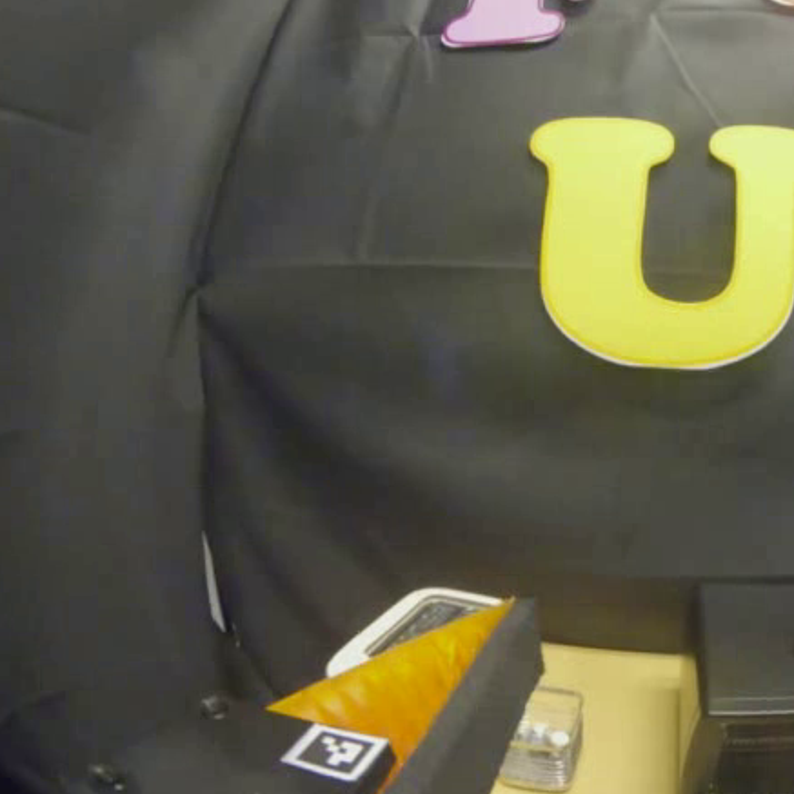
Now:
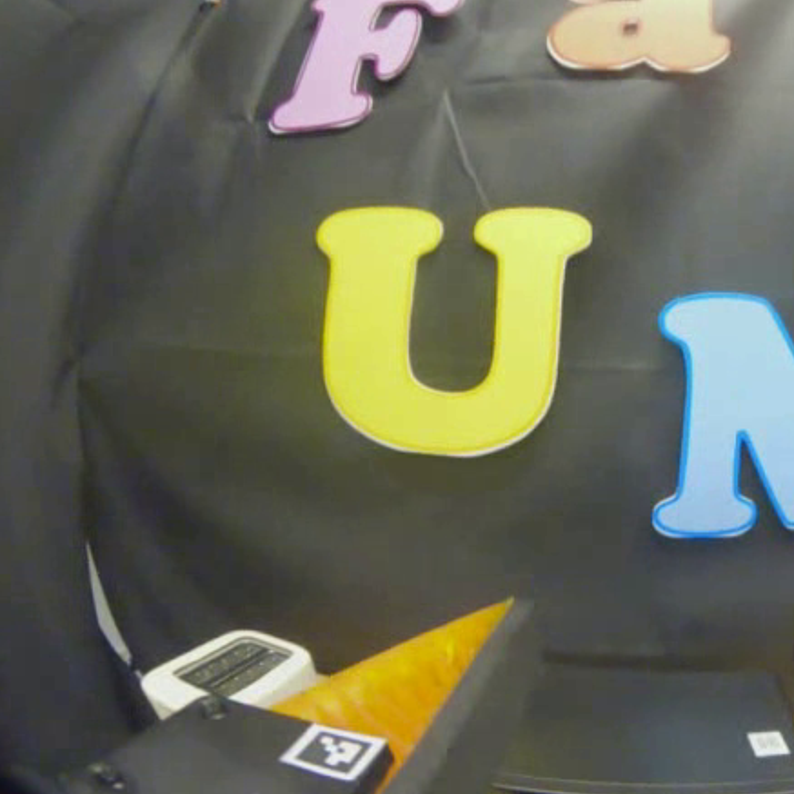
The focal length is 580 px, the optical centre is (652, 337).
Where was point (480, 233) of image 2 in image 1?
[716, 146]
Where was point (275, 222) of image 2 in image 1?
[456, 136]
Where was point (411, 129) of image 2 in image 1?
[619, 48]
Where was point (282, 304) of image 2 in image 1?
[476, 217]
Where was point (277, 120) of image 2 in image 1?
[451, 35]
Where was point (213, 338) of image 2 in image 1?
[388, 254]
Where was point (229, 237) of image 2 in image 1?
[404, 148]
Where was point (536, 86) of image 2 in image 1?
[747, 17]
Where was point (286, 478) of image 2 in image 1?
[482, 402]
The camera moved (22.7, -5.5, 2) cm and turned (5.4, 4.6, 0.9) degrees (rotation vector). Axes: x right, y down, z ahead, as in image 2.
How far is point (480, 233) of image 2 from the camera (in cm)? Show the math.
Match in image 1: (716, 146)
Lens distortion: too large to triangulate
Depth ≈ 70.4 cm
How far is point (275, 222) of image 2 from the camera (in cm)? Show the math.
Match in image 1: (456, 136)
Lens distortion: too large to triangulate
Depth ≈ 70.0 cm
